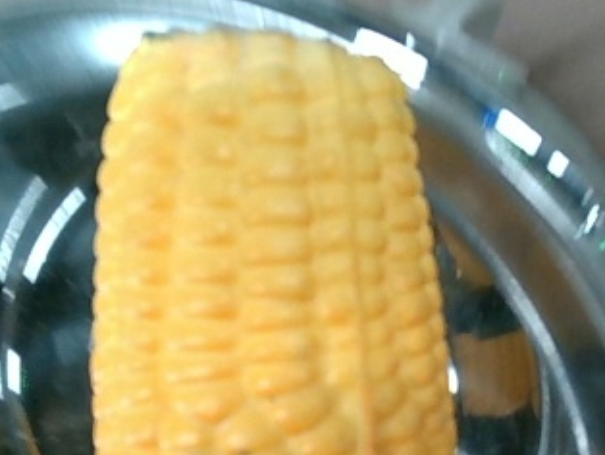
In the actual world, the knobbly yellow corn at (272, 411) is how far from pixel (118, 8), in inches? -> 4
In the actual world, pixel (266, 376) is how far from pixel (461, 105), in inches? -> 3
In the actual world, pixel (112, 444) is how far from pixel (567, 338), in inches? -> 4
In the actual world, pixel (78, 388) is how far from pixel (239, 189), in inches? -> 6
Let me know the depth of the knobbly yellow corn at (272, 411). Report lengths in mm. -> 96
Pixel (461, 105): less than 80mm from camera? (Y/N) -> N
